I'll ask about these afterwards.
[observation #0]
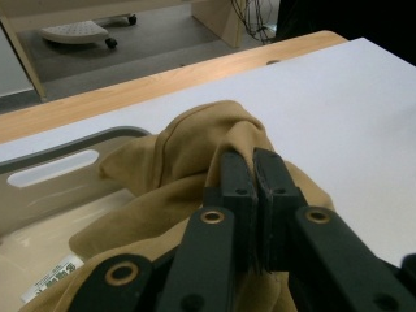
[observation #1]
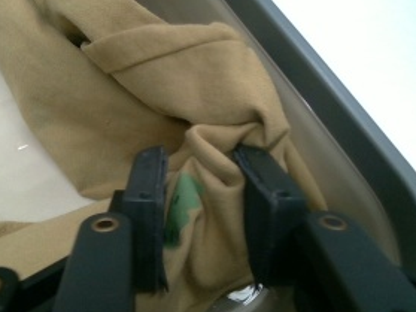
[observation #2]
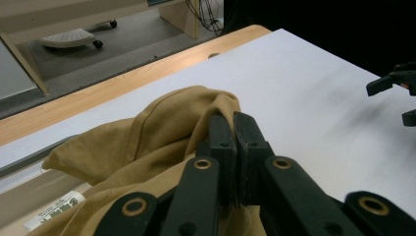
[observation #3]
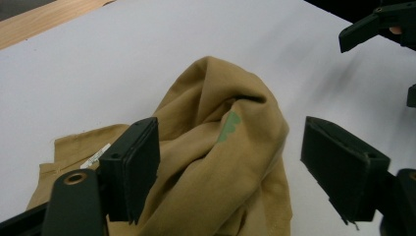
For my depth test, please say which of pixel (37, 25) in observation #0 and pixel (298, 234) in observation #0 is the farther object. pixel (37, 25) in observation #0
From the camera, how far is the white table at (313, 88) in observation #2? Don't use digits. forty-eight centimetres
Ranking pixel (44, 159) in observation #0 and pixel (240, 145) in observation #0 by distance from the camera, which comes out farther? pixel (44, 159) in observation #0
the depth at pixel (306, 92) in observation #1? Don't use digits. ten centimetres
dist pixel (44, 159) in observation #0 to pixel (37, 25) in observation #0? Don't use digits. one hundred twenty-nine centimetres
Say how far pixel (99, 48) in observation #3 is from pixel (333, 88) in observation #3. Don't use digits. thirty-two centimetres
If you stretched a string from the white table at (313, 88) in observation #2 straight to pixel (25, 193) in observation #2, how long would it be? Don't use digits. fifty-four centimetres
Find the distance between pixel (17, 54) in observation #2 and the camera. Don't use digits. one hundred thirteen centimetres
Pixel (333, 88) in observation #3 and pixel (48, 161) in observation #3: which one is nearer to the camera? pixel (48, 161) in observation #3
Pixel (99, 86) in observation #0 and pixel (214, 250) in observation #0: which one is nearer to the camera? pixel (214, 250) in observation #0
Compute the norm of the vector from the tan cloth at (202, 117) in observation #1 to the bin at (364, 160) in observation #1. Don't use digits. five centimetres
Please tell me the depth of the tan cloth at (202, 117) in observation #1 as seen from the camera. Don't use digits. ten centimetres
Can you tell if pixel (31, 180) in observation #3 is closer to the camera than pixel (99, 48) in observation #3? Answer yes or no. yes
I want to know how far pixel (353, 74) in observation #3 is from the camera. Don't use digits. thirty-one centimetres
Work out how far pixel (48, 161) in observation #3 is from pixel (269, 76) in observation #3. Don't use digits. twenty-seven centimetres
